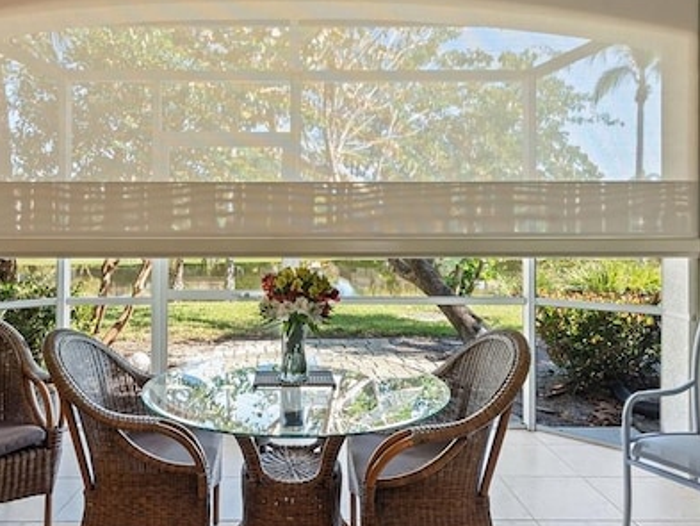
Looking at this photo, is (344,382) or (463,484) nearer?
(463,484)

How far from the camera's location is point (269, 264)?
10.7ft

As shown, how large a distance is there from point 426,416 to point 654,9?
262 cm

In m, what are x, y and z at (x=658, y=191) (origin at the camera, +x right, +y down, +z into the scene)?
(1.67, -0.40, 3.07)

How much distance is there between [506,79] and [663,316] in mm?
1705

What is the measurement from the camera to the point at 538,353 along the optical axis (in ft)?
12.1

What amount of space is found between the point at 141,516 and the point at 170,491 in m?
0.14

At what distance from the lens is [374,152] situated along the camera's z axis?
2.94 metres

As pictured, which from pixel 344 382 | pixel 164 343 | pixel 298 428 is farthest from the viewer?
pixel 164 343

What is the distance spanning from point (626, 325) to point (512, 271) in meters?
0.74

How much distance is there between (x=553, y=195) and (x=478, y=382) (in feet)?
4.09

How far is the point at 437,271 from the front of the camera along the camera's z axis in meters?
3.48

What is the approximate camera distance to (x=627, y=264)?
3448 millimetres

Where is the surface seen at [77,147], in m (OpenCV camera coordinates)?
(-1.48, -0.63, 2.76)

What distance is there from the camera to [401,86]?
2.95 m

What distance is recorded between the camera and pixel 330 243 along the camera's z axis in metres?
2.92

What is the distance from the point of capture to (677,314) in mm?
3291

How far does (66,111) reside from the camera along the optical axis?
2745mm

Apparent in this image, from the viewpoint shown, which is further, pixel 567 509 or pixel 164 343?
pixel 164 343

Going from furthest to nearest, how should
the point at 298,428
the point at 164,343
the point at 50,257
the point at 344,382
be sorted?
the point at 164,343
the point at 50,257
the point at 344,382
the point at 298,428

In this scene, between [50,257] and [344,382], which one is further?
[50,257]

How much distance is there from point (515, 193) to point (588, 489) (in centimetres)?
160

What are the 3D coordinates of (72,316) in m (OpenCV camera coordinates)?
(-1.80, 0.35, 3.33)
